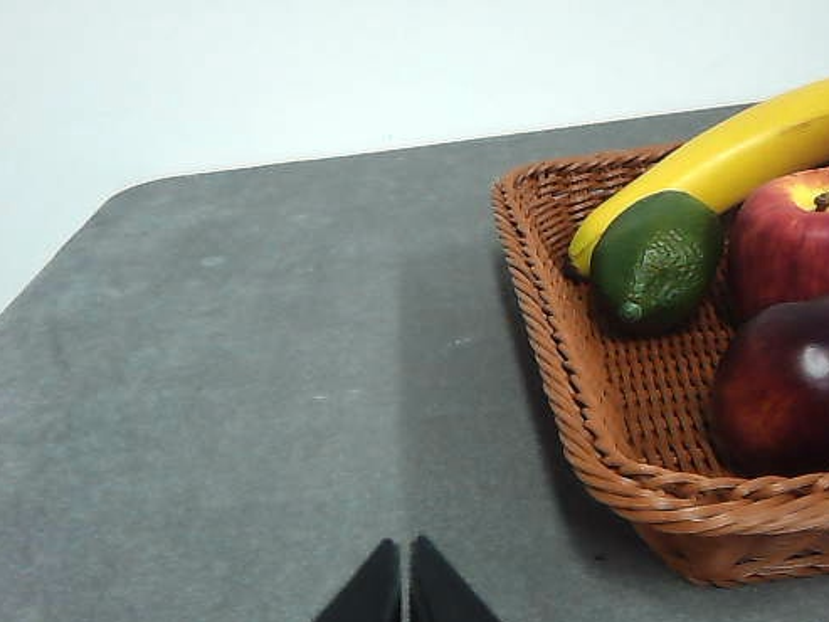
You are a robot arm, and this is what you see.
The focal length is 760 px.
### width of the green fruit? Report lengths in metres. No need to be exact.
0.05

### The green fruit seen at <656, 258> to the wicker basket seen at <626, 397>, how far? Report lengths in metres. No need to be exact.
0.06

### Along the viewing direction, how far away is the green fruit? Report lengths in metres. No need to be exact.
0.34

